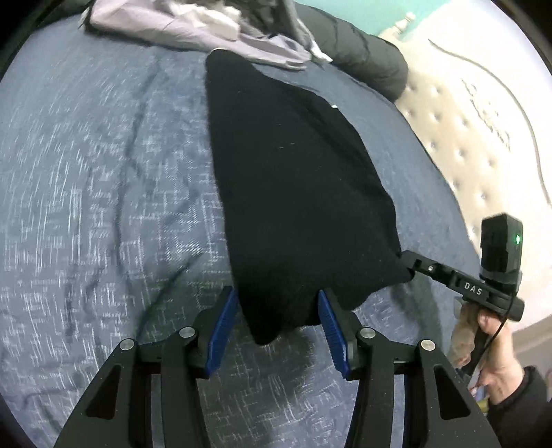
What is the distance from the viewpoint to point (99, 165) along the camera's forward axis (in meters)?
0.110

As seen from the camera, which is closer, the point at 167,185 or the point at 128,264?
the point at 128,264

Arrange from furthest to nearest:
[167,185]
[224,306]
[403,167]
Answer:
[403,167] > [167,185] > [224,306]

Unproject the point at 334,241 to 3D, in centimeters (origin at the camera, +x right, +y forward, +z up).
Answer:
(4.2, 15.4, -0.2)

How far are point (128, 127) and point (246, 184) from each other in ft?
0.390

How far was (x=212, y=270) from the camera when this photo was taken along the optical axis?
13.9 centimetres

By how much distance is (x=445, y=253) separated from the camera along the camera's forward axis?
1.239ft

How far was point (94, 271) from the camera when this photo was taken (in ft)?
0.304

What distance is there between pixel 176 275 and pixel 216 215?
53 mm

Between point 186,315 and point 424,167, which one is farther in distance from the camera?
point 424,167

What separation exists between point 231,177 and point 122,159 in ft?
0.294

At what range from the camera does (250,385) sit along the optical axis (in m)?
0.121

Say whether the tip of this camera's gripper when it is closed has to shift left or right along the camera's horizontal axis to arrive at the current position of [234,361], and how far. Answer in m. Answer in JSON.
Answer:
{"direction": "left", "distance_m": 0.028}

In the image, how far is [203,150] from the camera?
166mm

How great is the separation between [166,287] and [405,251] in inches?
9.52

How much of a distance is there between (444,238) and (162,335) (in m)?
0.563

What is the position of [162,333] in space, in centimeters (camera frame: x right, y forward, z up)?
(-6.8, 10.5, -5.7)

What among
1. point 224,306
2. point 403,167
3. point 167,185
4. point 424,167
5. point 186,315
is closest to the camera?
point 224,306

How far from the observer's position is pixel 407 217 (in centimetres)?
34.2

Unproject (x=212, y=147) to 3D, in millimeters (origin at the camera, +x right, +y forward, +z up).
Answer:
(-57, 170, 79)

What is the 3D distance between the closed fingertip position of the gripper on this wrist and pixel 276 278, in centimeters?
1.0

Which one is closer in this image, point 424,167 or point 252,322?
point 252,322

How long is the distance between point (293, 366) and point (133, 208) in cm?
16.2

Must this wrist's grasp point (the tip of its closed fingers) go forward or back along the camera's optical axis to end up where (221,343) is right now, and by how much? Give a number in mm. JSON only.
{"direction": "back", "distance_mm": 52}

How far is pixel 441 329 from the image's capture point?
0.259m

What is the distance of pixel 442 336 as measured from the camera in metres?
0.252

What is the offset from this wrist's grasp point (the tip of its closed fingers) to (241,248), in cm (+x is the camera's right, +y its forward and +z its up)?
(-2.4, 1.2, 2.7)
